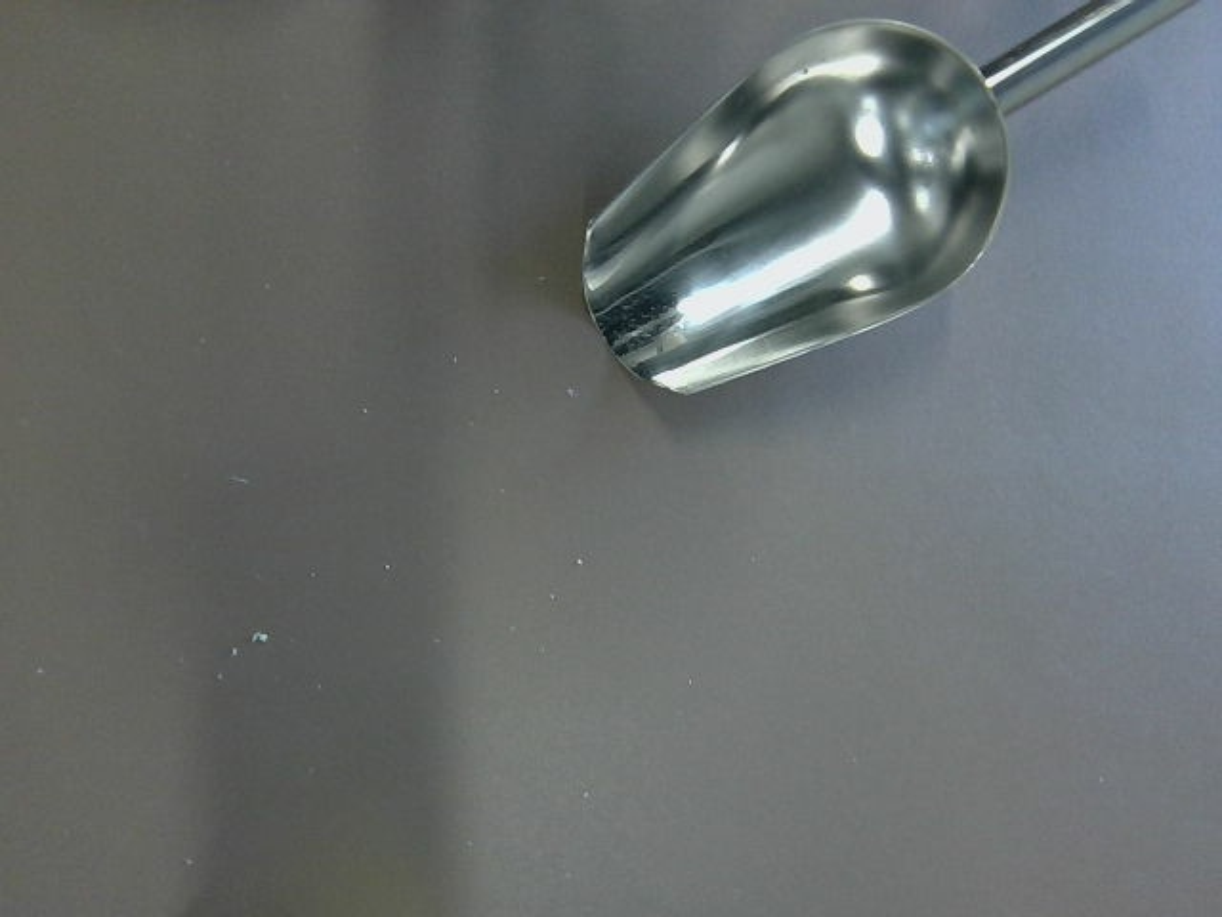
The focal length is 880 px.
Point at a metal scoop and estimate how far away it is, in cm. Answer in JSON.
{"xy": [833, 191], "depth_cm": 30.4}
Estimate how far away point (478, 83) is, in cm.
32.4
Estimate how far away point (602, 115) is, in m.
0.33
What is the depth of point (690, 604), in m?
0.33
